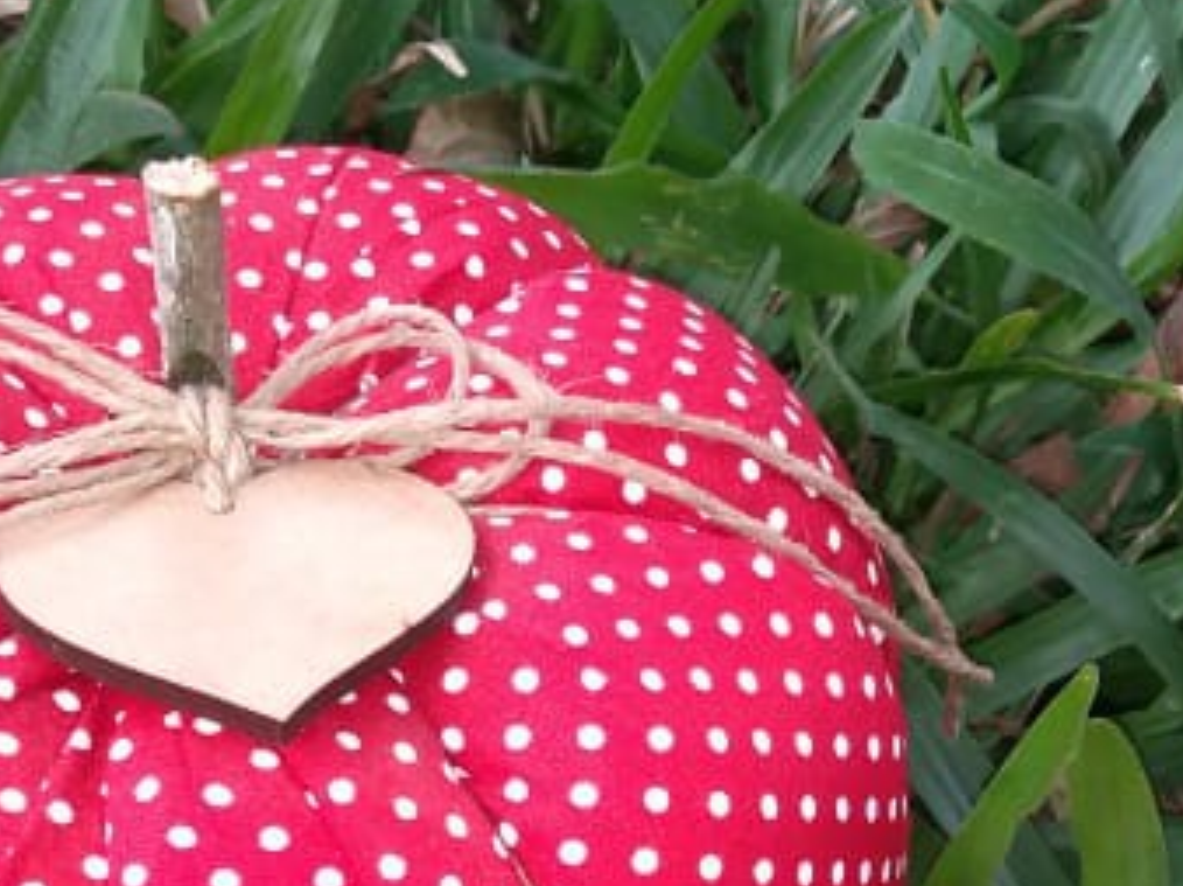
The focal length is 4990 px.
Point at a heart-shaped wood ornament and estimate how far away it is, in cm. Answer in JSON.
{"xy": [239, 583], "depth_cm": 61.5}
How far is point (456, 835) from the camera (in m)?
0.613
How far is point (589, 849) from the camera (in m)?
0.618
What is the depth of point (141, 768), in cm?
61.2
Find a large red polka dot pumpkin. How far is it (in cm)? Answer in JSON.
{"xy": [190, 880], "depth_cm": 60.4}
